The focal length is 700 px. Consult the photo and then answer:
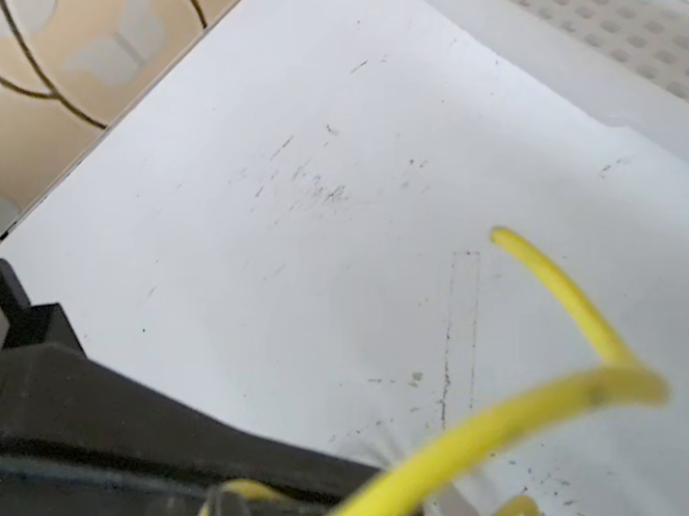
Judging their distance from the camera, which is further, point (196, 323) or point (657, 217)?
point (196, 323)

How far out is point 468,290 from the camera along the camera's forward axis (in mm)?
343

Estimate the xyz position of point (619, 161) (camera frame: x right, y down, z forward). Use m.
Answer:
(0.117, -0.043, 0.339)

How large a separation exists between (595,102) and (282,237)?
20.2 cm

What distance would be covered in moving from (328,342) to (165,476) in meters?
0.234

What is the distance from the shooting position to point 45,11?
50.8 cm

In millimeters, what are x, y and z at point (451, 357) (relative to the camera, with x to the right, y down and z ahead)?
(43, 38, 333)

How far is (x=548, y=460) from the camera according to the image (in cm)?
30.2

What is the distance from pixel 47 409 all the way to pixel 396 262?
252 mm

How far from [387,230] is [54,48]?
1.102ft

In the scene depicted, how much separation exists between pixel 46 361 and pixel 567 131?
0.939 feet

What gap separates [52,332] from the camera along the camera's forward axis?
0.532 feet

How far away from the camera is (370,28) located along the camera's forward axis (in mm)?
443

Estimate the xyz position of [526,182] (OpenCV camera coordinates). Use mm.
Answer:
(81, -36, 353)

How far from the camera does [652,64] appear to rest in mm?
346

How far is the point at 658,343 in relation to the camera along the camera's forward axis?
303 millimetres

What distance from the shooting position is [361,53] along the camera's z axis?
0.437 m

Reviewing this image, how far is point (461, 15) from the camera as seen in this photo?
277 mm

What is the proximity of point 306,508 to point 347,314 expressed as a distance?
0.232 meters
